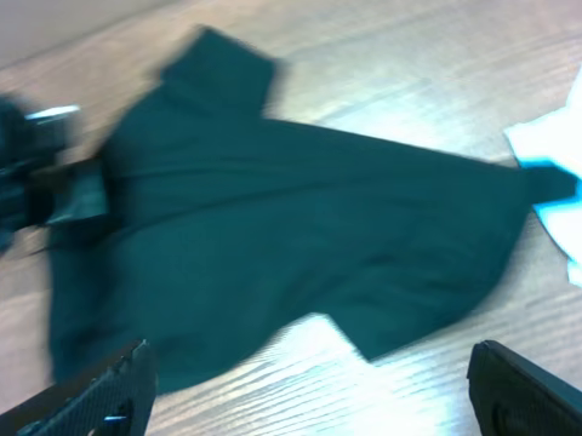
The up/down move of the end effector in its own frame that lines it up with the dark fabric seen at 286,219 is 0.138 meters down.
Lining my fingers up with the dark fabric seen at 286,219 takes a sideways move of 0.034 meters to the left.
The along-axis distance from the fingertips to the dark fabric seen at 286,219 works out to 0.376 meters.
